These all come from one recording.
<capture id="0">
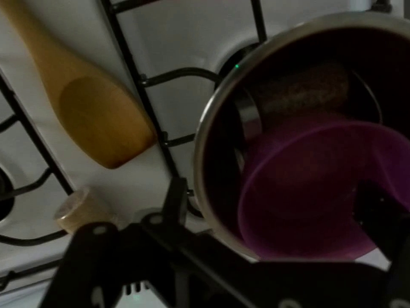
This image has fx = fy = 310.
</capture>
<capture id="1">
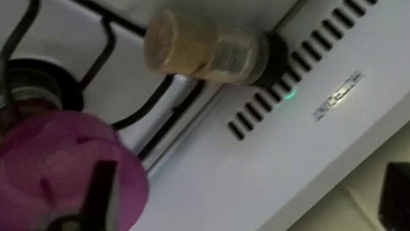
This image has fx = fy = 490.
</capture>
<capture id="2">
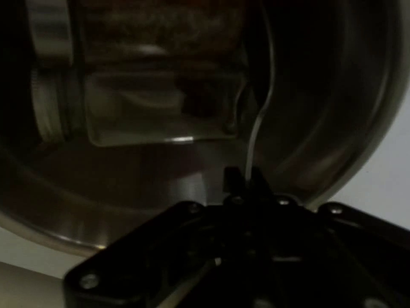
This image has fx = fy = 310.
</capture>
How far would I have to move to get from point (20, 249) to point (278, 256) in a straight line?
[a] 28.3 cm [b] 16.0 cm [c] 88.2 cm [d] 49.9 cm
b
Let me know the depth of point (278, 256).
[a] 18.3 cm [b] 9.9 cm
b
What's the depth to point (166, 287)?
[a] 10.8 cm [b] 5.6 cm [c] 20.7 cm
a
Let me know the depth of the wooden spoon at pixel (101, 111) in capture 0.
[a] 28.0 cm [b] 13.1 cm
a
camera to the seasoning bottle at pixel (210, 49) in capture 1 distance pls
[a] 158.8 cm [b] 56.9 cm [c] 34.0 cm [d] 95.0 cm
c
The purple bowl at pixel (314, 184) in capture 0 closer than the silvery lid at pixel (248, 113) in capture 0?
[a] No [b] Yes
a
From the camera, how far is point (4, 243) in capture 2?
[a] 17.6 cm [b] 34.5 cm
a
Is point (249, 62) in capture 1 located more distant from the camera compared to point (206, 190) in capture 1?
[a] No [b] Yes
a
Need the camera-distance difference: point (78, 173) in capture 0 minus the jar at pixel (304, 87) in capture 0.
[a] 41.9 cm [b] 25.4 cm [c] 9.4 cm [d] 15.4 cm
c
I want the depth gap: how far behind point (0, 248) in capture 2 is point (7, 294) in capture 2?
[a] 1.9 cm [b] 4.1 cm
b
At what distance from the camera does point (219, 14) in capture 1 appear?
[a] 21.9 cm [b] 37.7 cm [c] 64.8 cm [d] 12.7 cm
b
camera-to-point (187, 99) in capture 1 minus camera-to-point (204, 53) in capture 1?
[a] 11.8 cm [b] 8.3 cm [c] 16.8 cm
b
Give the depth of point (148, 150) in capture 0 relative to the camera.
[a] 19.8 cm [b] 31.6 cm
b
